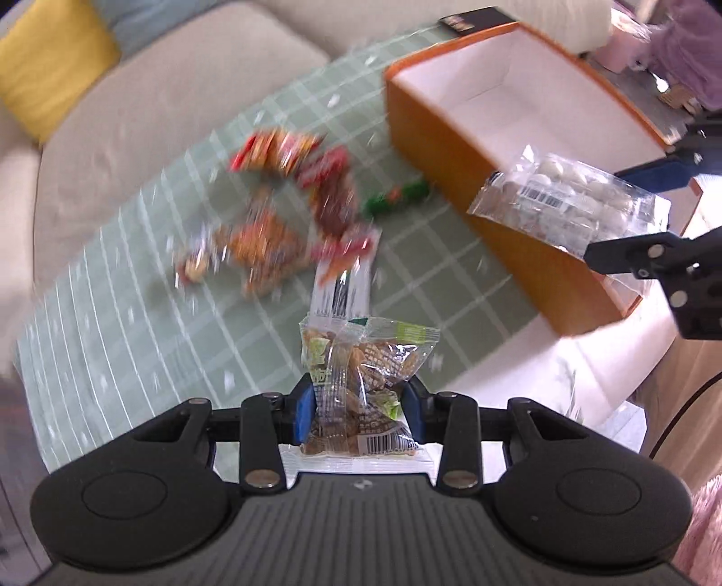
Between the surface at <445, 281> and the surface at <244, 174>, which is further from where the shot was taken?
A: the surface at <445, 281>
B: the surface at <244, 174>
B: the surface at <244, 174>
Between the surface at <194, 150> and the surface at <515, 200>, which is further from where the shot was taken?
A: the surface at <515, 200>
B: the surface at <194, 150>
B: the surface at <194, 150>
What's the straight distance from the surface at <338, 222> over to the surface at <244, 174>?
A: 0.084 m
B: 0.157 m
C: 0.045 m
B: 0.157 m
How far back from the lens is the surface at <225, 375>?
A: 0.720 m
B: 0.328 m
B: 0.328 m
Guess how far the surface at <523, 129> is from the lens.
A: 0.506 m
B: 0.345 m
B: 0.345 m
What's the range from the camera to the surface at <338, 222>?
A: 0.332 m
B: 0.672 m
A: 0.332 m
